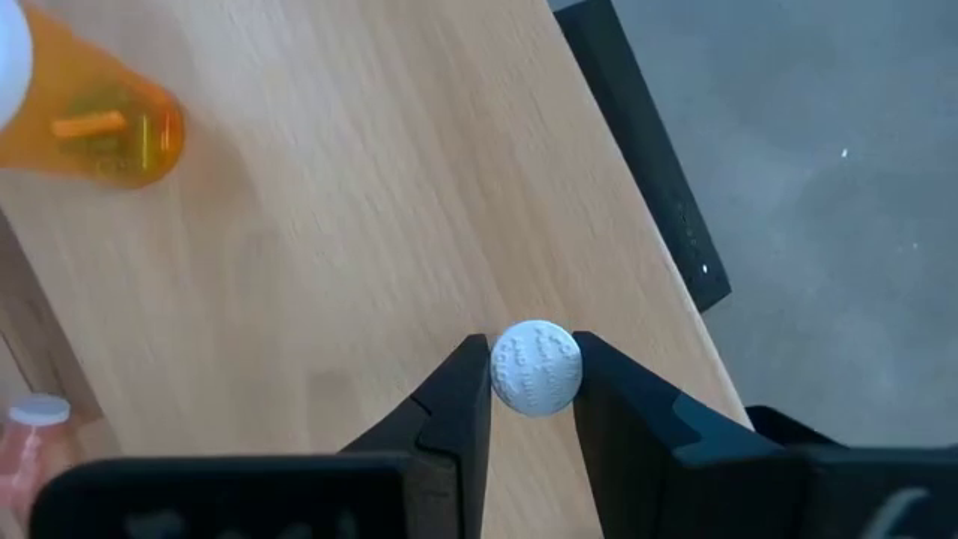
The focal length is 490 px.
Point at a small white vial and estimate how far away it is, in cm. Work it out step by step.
Pixel: (536, 354)
Opposite edges: (536, 321), (536, 415)
Size in the image = 415 - 321 = 94 px
Physical size ~ 1.8 cm
Depth = focal length * physical size / size in the image = 490 * 1.8 / 94 = 9.4 cm
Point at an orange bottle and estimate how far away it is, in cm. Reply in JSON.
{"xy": [92, 120], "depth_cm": 12.6}
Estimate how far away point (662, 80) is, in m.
1.16
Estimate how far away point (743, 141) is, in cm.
116.3
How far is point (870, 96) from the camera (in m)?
1.17
